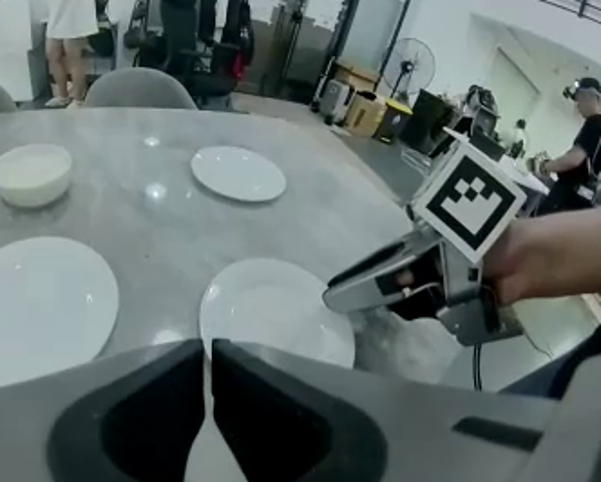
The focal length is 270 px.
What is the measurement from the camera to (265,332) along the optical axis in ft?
0.841

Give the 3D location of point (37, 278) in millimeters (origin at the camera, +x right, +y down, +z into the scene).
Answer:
(-232, 43, 172)

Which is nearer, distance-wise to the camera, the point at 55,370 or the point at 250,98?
the point at 55,370

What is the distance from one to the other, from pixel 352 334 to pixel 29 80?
10.047ft

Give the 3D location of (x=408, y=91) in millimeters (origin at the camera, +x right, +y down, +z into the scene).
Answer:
(1768, -2191, 3946)

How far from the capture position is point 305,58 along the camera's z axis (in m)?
3.347

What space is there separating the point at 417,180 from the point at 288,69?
2.167m

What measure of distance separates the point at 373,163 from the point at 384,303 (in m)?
2.953

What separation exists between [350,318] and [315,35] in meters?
4.024

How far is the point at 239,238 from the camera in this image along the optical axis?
1.075 ft

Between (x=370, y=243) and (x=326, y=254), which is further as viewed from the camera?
(x=370, y=243)

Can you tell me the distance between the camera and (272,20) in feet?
9.209

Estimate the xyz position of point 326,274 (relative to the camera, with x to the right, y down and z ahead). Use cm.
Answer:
(3.2, 4.0, 34.4)

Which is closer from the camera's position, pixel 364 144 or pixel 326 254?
pixel 326 254

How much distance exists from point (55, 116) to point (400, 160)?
3.638 meters

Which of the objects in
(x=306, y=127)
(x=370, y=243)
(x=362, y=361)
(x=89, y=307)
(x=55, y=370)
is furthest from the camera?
(x=306, y=127)

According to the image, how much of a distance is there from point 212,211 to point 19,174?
9.94 inches

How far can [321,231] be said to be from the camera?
40.3cm

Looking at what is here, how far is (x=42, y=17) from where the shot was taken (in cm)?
119.7

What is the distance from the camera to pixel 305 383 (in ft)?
0.261

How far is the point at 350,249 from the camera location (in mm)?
398

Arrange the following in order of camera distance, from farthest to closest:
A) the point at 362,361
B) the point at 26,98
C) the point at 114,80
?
the point at 26,98 > the point at 114,80 > the point at 362,361

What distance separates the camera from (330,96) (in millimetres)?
3365
